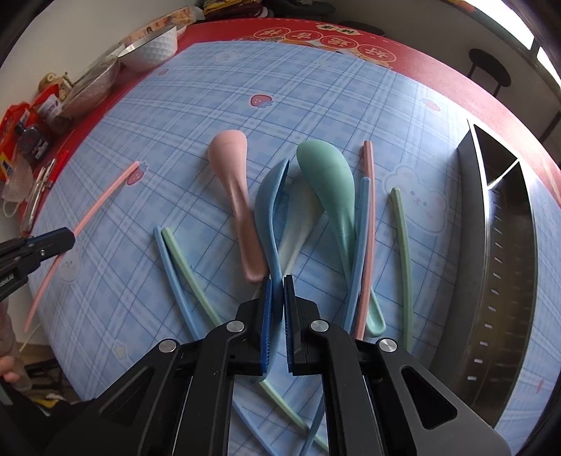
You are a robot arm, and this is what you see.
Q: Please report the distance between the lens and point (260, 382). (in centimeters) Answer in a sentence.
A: The distance from the camera to point (260, 382) is 11.7 centimeters.
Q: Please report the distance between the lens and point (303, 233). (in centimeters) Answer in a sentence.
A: The distance from the camera to point (303, 233) is 14.4 centimeters.
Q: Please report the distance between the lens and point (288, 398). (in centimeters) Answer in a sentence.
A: The distance from the camera to point (288, 398) is 11.3 centimeters.
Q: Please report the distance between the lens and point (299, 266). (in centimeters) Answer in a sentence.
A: The distance from the camera to point (299, 266) is 14.3 centimeters.
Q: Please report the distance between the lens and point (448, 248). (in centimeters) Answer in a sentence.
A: The distance from the camera to point (448, 248) is 13.4 centimeters.
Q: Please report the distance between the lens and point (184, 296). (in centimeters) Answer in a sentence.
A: The distance from the camera to point (184, 296) is 14.4 centimeters.
